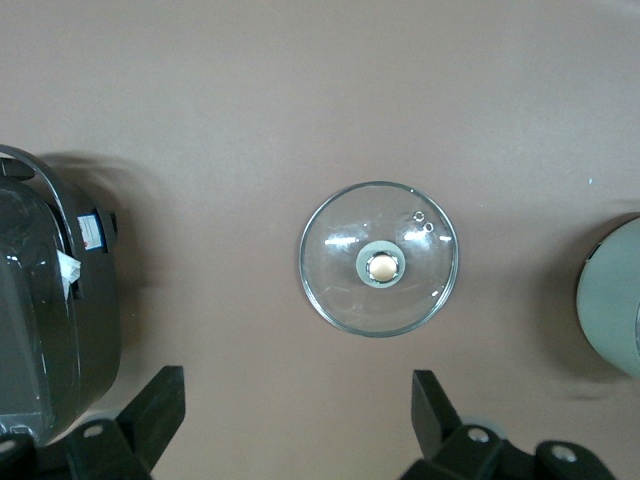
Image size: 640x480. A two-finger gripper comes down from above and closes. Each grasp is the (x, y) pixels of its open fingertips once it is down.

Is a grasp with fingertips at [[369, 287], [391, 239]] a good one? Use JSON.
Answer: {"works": true}

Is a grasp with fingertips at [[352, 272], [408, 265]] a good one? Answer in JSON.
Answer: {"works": true}

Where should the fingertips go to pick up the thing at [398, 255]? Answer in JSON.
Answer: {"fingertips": [[353, 278], [406, 246]]}

